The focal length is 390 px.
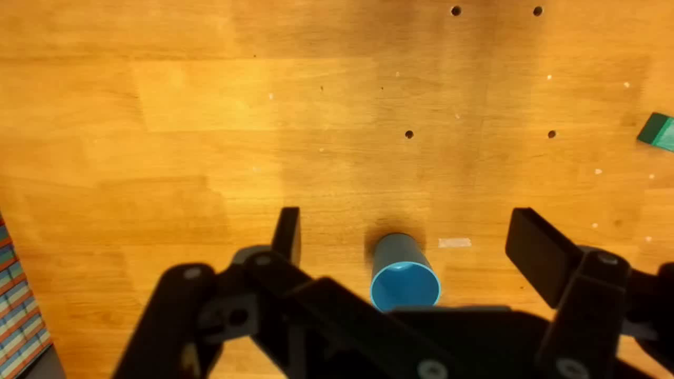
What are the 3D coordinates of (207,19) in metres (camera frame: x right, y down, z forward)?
(-0.140, -0.184, 0.413)

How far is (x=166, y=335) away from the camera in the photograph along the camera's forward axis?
83 mm

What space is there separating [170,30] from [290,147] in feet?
0.589

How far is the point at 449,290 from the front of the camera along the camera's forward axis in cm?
51.9

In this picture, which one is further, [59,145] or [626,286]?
[59,145]

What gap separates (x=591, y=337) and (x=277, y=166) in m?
0.416

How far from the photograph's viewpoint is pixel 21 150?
47.9cm

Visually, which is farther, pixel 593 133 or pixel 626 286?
pixel 593 133

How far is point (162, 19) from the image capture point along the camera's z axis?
41.6 cm

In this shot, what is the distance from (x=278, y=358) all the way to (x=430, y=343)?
4.9cm

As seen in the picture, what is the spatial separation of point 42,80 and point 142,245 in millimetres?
228

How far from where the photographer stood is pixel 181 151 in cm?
46.8

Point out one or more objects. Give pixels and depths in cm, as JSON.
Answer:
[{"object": "cup", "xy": [403, 286], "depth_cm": 47.9}]

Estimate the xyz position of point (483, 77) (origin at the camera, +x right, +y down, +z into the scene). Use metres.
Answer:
(0.158, -0.123, 0.420)

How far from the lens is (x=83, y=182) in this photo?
491 millimetres

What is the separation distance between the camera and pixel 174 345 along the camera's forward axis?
81 millimetres

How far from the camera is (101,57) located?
433 millimetres

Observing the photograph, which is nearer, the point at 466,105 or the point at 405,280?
the point at 466,105
